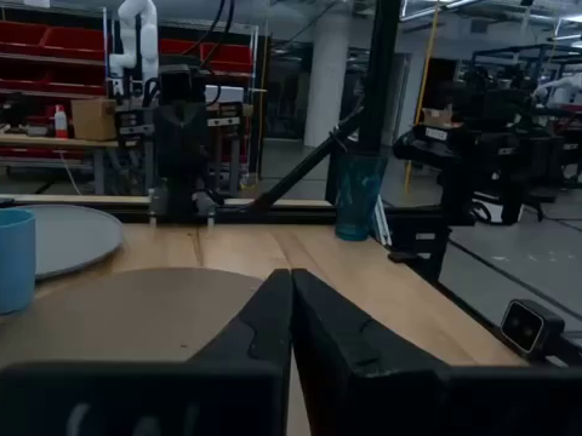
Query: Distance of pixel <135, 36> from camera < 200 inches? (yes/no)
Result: yes
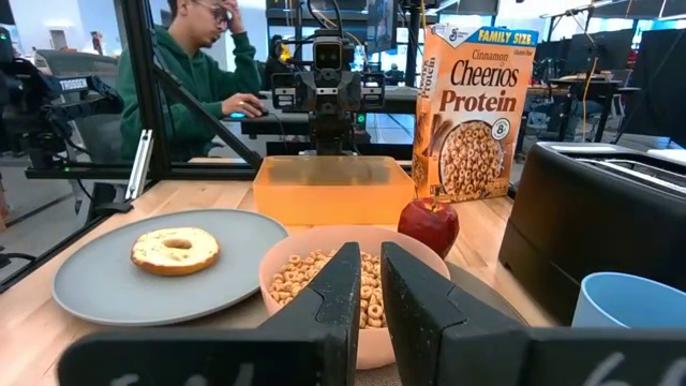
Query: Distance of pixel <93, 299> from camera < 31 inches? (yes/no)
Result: yes
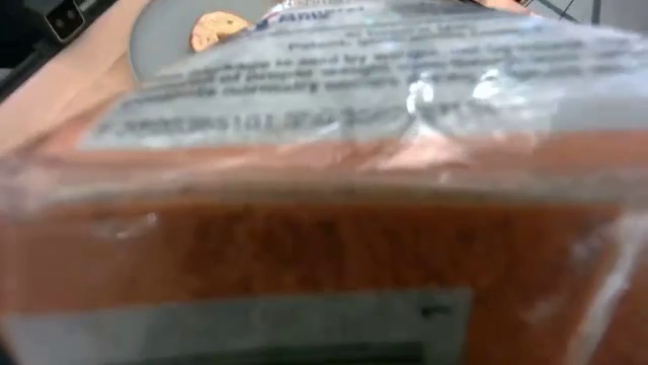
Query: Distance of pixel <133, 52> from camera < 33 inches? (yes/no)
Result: yes
